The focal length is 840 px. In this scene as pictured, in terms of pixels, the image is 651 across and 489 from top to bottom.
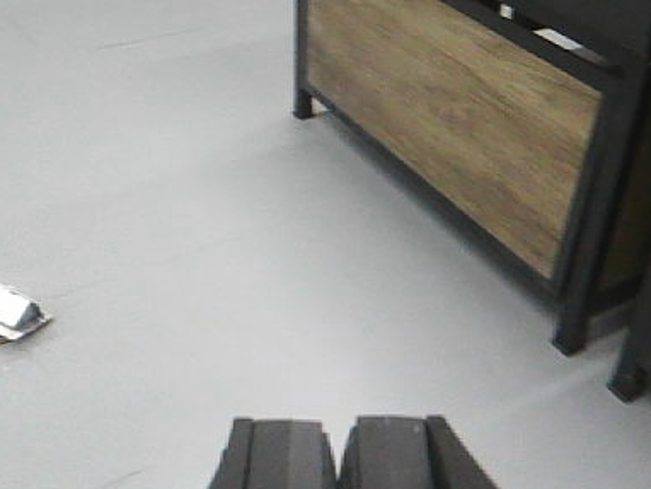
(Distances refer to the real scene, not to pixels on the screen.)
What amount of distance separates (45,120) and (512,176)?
4.105 ft

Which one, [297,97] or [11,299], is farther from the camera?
[297,97]

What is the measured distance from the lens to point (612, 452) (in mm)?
1381

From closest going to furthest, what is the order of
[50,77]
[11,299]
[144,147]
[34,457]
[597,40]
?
[597,40] → [34,457] → [11,299] → [144,147] → [50,77]

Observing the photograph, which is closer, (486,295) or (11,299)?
(11,299)

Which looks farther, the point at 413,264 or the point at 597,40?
the point at 413,264

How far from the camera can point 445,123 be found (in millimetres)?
1684

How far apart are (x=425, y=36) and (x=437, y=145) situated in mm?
219

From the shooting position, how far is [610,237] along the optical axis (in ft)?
4.640

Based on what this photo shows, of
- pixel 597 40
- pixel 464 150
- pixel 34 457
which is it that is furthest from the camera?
pixel 464 150

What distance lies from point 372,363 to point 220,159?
0.775 metres

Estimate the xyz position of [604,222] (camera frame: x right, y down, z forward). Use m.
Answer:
(0.459, -0.036, 1.382)

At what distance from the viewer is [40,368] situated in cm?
147.4

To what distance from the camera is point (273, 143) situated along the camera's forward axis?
214.1cm

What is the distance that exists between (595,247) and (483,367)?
29.7 cm

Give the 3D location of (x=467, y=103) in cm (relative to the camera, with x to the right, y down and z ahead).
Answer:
(27.1, -26.9, 160.1)

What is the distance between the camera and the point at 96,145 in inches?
82.25

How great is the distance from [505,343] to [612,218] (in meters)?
0.330

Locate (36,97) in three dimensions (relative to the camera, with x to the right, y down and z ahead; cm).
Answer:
(-77.1, -39.1, 226.7)

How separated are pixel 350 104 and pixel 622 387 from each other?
2.981 ft

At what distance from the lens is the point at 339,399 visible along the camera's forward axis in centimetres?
144.6

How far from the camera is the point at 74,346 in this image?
1.519 meters

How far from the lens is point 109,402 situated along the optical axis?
141.6 cm
